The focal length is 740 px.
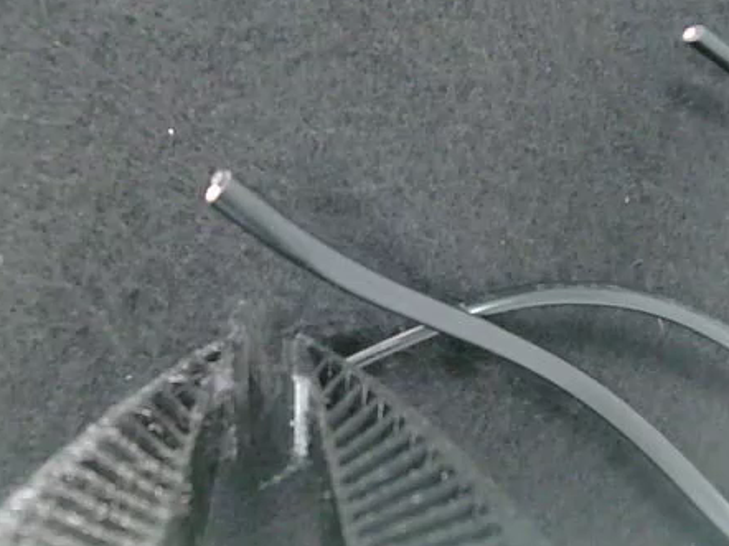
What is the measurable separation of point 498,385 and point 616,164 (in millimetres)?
53

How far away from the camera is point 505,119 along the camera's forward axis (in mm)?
153

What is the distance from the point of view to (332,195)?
142 millimetres

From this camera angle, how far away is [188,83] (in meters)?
0.135

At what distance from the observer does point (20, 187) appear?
0.126m

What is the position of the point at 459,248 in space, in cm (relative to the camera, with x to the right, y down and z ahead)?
(1.9, -0.5, 15.0)

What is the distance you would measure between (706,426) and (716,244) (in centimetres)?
4.0

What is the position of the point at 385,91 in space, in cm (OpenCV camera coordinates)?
(0.4, -3.5, 14.6)

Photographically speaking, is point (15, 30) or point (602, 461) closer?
point (15, 30)

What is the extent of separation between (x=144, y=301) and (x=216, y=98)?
40mm

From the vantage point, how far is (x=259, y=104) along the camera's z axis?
13.8 centimetres

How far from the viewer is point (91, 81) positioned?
0.426ft

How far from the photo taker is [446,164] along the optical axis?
149 millimetres

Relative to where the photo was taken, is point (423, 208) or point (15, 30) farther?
point (423, 208)

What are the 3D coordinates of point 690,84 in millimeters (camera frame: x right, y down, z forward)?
(71, -41, 166)

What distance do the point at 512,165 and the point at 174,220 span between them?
69 mm

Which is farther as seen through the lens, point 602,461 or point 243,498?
point 602,461

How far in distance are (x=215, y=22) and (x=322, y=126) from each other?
2.7 cm

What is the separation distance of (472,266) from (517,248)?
0.011 m

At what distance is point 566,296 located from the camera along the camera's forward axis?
0.154 metres

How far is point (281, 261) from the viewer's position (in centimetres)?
13.9
